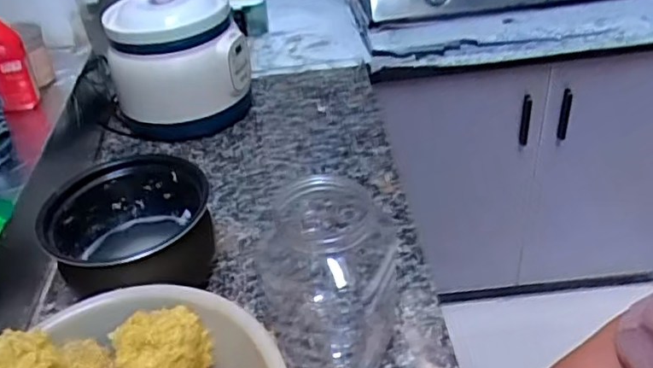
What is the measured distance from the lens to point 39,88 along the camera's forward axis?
0.938 meters

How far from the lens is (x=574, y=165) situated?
1378 mm

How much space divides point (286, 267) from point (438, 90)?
1.928 ft

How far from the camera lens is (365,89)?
1117 millimetres

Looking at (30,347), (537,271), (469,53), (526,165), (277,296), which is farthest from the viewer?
(537,271)

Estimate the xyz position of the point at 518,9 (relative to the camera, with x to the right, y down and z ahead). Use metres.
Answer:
(0.405, -0.370, 1.313)

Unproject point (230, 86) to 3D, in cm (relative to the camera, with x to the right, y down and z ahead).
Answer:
(-17.3, -17.3, 106.7)

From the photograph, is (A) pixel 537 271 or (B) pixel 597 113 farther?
(A) pixel 537 271

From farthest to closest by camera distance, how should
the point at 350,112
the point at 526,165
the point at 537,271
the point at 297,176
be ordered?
the point at 537,271
the point at 526,165
the point at 350,112
the point at 297,176

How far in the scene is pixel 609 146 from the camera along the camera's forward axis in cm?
136.0

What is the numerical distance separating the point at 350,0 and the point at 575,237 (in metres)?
0.797

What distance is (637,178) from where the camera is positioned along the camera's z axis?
1.429 metres

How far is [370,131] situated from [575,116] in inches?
20.87

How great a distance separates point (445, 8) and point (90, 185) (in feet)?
2.791

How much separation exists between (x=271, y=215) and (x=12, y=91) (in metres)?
0.424

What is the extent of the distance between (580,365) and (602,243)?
51.39 inches

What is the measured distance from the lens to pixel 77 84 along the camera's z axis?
95.8 cm

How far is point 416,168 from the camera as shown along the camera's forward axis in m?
1.307

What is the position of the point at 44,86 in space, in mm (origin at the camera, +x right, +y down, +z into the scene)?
(-453, -157, 946)

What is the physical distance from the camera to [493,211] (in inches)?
55.87

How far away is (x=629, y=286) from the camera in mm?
1608

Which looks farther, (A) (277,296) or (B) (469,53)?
(B) (469,53)

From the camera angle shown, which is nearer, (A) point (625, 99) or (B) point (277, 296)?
(B) point (277, 296)
